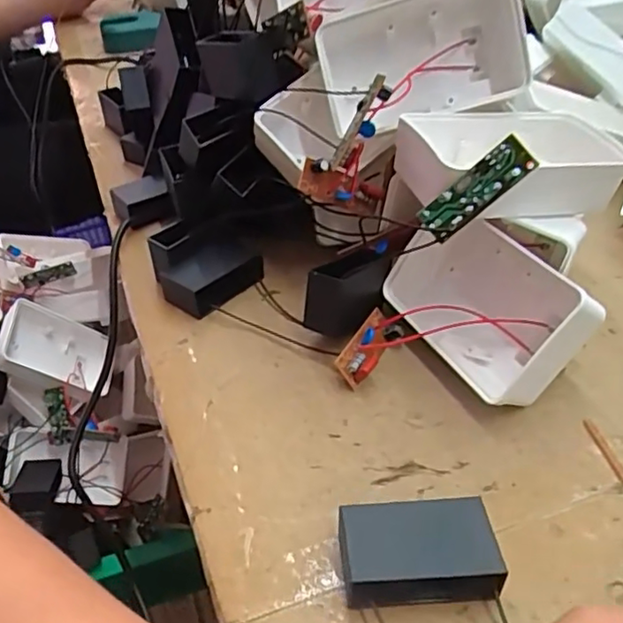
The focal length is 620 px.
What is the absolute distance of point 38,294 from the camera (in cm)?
51.9

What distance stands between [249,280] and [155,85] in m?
0.18

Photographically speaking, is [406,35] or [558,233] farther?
[406,35]

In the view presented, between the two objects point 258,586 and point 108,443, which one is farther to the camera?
point 108,443

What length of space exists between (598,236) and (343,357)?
186mm

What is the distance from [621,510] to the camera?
0.744 feet

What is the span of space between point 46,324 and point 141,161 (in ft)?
0.51

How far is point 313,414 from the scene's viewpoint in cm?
26.6

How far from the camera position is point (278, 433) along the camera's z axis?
25.8 cm

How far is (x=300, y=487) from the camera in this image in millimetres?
235

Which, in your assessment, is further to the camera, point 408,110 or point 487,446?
point 408,110

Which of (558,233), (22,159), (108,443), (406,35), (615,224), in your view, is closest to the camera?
(558,233)

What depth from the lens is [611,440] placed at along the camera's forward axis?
250 millimetres

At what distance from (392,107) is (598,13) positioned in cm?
30.9

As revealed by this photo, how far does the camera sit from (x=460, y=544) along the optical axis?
197 millimetres

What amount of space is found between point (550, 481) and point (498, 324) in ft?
0.23

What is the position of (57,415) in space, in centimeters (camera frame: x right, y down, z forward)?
(-19.9, 8.2, 47.2)

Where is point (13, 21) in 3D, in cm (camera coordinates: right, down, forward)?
(-37.9, -36.7, 79.3)

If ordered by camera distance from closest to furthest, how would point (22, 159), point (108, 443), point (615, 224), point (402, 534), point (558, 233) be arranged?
point (402, 534)
point (558, 233)
point (615, 224)
point (108, 443)
point (22, 159)

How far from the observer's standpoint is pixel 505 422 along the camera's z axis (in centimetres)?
26.2

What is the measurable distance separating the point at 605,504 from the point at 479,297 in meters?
0.11

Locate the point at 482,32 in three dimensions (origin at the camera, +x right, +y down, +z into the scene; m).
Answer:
(0.082, -0.135, 0.319)

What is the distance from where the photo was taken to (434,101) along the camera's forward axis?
303mm
